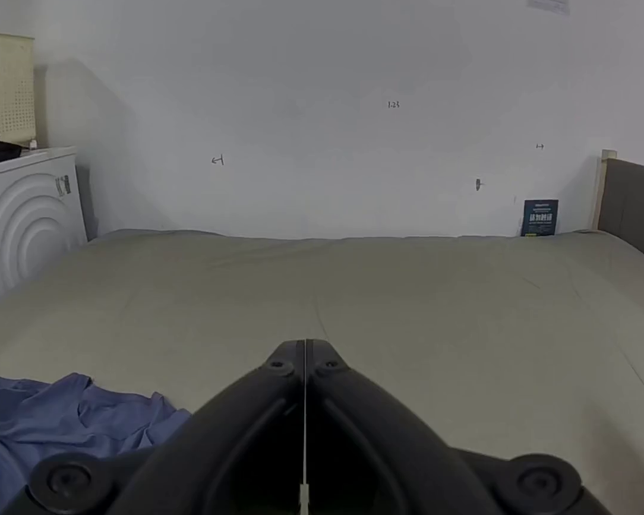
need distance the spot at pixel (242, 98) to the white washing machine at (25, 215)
877 mm.
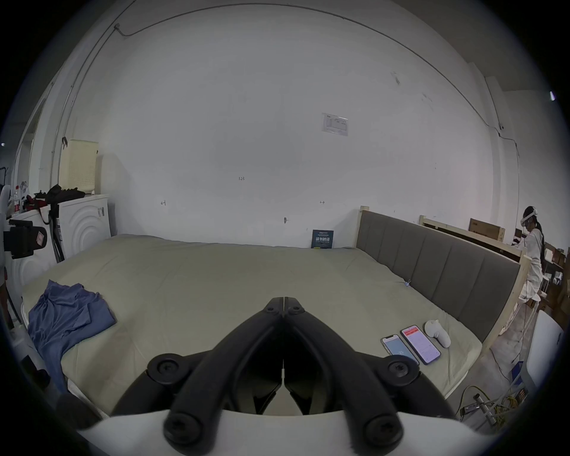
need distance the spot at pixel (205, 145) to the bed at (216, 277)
943 mm.
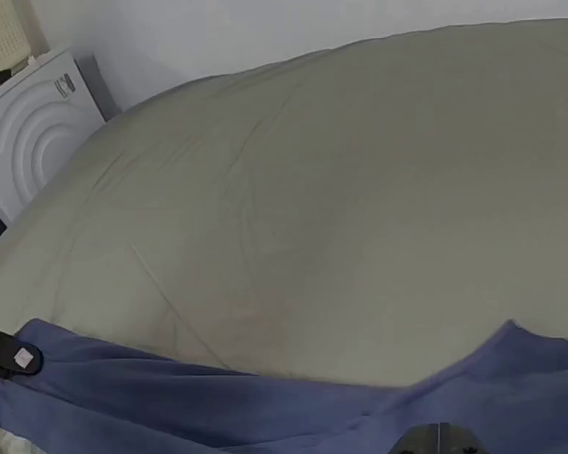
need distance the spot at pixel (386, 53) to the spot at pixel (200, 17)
730 mm.
